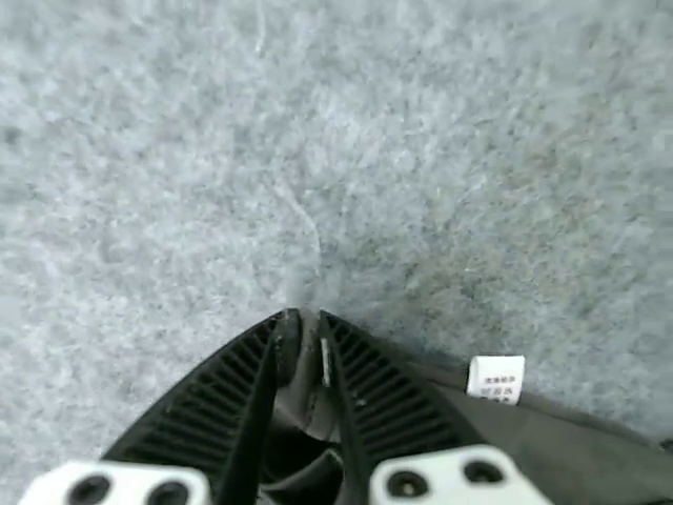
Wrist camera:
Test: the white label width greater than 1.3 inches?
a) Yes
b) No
b
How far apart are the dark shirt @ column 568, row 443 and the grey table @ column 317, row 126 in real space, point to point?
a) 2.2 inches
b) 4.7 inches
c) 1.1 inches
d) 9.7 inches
b
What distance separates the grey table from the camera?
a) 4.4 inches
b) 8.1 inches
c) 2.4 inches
a
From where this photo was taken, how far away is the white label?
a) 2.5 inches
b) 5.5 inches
b
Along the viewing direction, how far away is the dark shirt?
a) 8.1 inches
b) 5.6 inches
b
